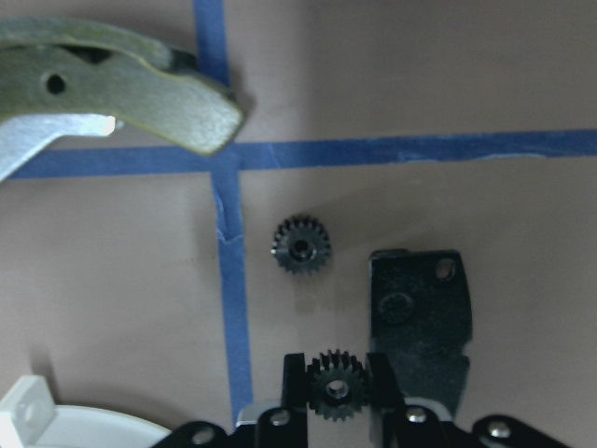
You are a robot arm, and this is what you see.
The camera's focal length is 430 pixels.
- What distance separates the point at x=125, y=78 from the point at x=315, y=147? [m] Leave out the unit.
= 0.067
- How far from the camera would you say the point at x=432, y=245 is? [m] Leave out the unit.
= 0.173
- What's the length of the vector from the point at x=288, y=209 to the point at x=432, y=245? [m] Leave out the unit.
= 0.059
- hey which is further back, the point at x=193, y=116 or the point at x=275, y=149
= point at x=275, y=149
